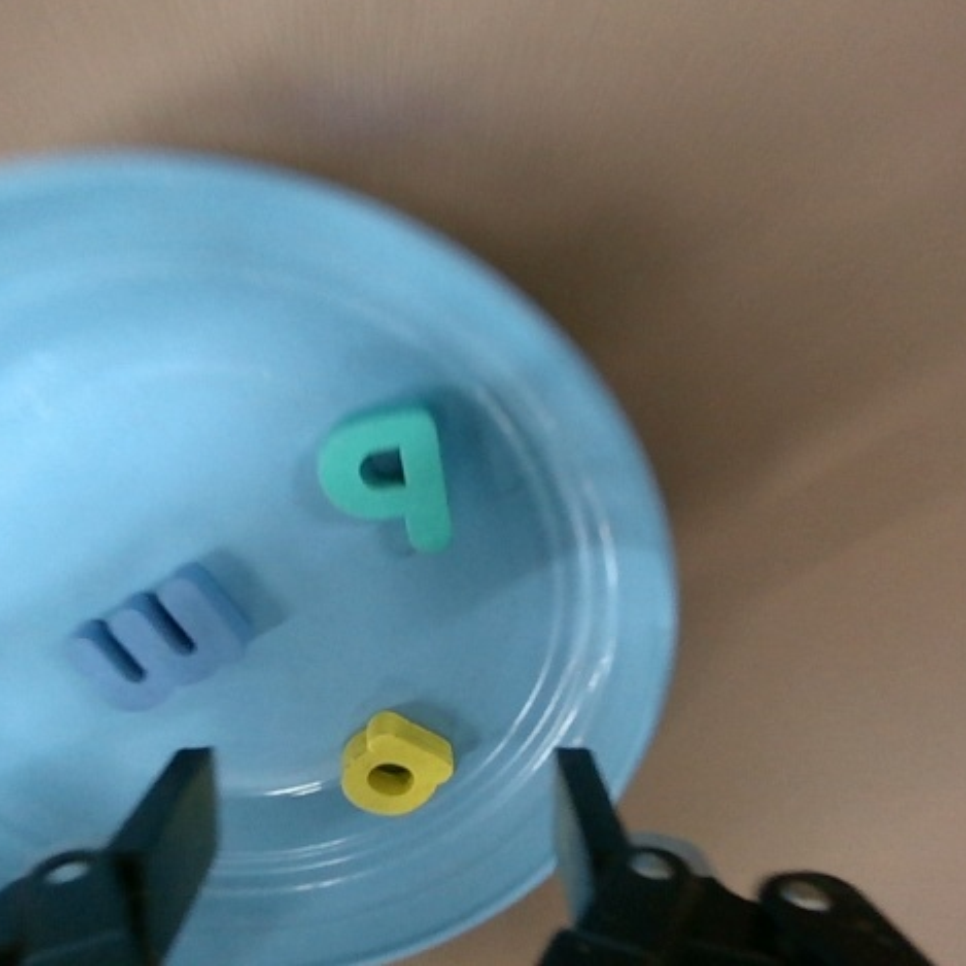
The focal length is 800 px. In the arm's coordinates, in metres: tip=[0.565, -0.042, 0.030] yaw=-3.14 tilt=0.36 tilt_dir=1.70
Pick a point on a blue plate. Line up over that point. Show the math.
Blue plate: pixel (64, 380)
Going straight down, the gripper lands at: (385, 691)
Offset right in the image ≈ -0.060 m
Offset up in the image ≈ 0.079 m
Image right, in the arm's axes = (cos(yaw), sin(yaw)) = (cos(-3.14), sin(-3.14)) = (-1.000, -0.002)
Image up, in the arm's axes = (-sin(yaw), cos(yaw)) = (0.002, -1.000)
Move = offset right × image right + offset up × image up = -0.060 × (-1.000, -0.002) + 0.079 × (0.002, -1.000) = (0.060, -0.079) m
New position = tip + move = (0.565, -0.042) + (0.060, -0.079) = (0.625, -0.121) m
Distance to move = √(0.060² + (-0.079)²) = 0.099 m
Lined up to begin with (within 0.02 m)? 0.099 ≥ 0.02, so no
